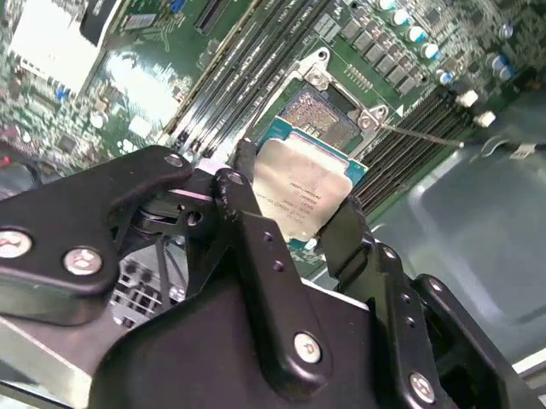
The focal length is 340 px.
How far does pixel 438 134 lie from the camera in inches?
9.36

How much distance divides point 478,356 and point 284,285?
0.060m

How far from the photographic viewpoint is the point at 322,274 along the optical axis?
297mm

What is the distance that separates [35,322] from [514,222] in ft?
0.691

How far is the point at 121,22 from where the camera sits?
14.5 centimetres

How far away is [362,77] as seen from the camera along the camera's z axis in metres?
0.220

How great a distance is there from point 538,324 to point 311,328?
4.94 inches

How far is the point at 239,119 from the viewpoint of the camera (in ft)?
0.767

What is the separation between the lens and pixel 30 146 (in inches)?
9.66

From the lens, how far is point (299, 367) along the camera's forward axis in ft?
0.186

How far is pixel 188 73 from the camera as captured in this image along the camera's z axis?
0.720 feet

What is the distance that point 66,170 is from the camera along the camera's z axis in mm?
255

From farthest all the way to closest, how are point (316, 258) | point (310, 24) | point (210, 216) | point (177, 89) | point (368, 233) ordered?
1. point (316, 258)
2. point (177, 89)
3. point (310, 24)
4. point (368, 233)
5. point (210, 216)

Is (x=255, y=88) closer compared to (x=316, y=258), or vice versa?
(x=255, y=88)

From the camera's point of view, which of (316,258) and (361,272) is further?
(316,258)

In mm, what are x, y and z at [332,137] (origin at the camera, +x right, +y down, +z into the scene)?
(43, -46, 239)

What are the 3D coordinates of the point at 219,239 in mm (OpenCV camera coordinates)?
(-15, 10, 94)

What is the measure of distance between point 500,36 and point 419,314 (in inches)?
8.10

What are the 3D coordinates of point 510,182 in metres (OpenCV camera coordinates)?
(0.141, -0.012, 0.197)

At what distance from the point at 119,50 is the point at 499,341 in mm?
259

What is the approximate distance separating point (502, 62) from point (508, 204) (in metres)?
0.092

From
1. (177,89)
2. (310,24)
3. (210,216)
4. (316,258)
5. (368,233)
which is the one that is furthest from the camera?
(316,258)

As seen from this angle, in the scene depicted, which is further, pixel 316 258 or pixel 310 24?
pixel 316 258
